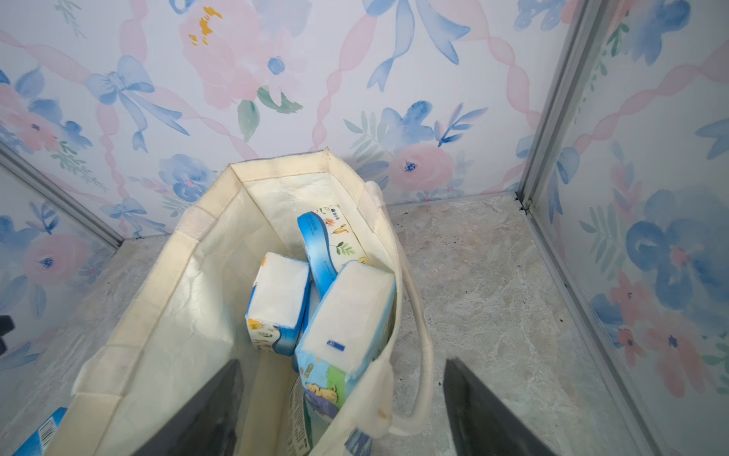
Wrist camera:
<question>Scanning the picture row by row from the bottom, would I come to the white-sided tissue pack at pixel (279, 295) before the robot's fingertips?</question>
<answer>No.</answer>
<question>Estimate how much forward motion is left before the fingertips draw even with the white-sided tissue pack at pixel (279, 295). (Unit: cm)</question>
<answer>Looks like 19.3 cm.</answer>
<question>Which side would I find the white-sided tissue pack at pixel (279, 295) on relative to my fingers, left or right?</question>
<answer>Left!</answer>
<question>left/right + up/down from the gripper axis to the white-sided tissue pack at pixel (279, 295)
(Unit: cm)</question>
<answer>The gripper should go 9.0 cm to the left and 12.9 cm down.</answer>
